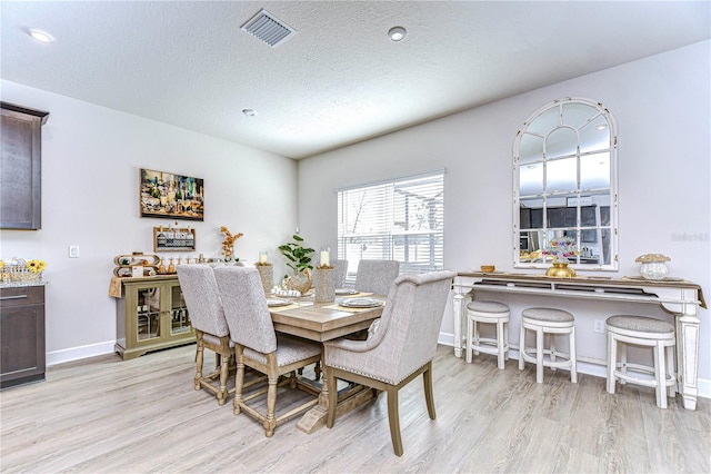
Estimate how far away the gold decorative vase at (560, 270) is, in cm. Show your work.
Edge pixels: (546, 271), (576, 274)
Physical span ≈ 26.7 cm
Span in the image = √((576 - 546)² + (274 - 271)²) = 30 px
Focal length ≈ 320 px
Distance = focal length · physical span / span in the image = 320 · 26.7 / 30 = 284.8 cm
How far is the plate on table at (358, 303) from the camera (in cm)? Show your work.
Edge pixels: (339, 302), (383, 302)
Physical span ≈ 31.2 cm
Span in the image = 383 - 339 = 44 px
Distance = focal length · physical span / span in the image = 320 · 31.2 / 44 = 226.9 cm
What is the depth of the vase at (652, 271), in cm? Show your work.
Edge pixels: (639, 271), (668, 271)
Physical span ≈ 22.3 cm
Span in the image = 668 - 639 = 29 px
Distance = focal length · physical span / span in the image = 320 · 22.3 / 29 = 246.1 cm
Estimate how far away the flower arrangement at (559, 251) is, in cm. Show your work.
Edge pixels: (542, 252), (580, 252)
Physical span ≈ 36.0 cm
Span in the image = 580 - 542 = 38 px
Distance = focal length · physical span / span in the image = 320 · 36.0 / 38 = 303.2 cm
